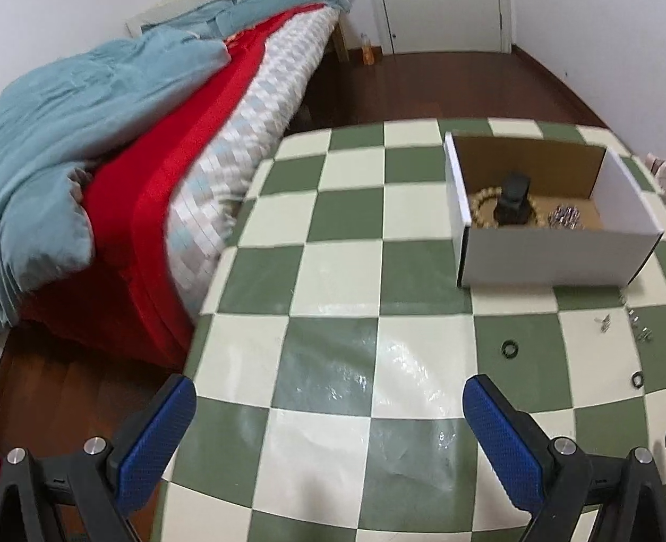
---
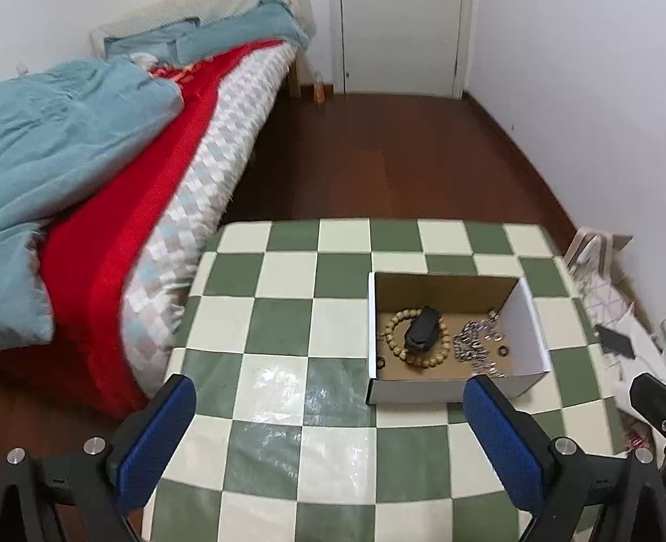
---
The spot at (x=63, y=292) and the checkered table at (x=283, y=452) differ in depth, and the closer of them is the checkered table at (x=283, y=452).
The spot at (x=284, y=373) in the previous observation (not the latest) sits 244 mm from the camera.
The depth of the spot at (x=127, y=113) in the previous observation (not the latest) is 489 mm.
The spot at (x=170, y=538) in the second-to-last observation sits 168 mm from the camera.
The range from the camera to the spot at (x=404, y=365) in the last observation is 348 mm.
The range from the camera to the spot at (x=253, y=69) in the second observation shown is 1081 mm.
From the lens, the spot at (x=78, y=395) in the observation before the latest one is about 784 mm away.
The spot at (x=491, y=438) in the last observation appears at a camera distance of 87 mm.
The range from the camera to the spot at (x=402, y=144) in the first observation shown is 393 mm.
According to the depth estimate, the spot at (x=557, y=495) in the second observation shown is 48 mm from the camera.
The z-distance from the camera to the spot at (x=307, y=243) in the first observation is 322 mm.
